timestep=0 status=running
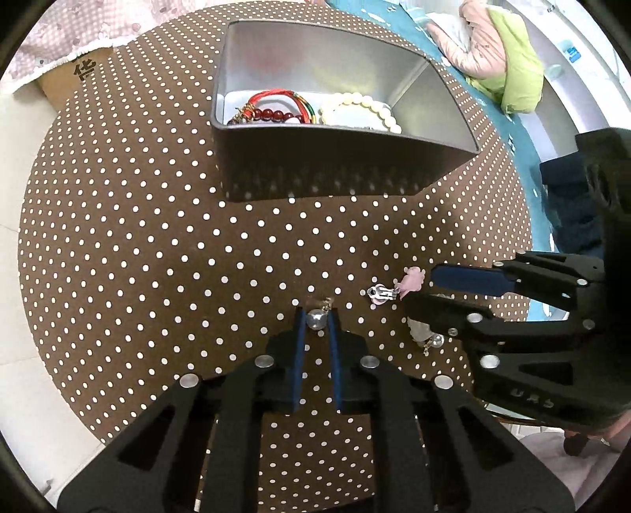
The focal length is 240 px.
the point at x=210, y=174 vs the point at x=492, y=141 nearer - The point at x=210, y=174.
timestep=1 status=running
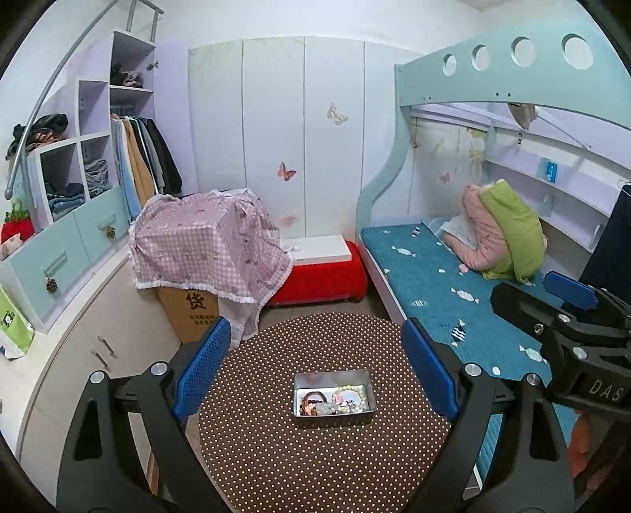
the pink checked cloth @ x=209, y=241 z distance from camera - 90.8 cm.
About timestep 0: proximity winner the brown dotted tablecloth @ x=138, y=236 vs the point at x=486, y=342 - The point at x=486, y=342.
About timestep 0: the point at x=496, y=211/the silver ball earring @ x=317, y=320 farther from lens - The point at x=496, y=211.
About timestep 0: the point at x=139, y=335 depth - 9.7 cm.
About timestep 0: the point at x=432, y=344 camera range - 13.5 cm.
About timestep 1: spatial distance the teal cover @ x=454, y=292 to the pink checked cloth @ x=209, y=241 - 116.3 cm.
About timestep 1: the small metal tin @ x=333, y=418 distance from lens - 33.3 cm.
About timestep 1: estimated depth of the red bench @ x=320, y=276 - 149.0 cm.
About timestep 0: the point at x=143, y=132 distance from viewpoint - 11.5 cm.
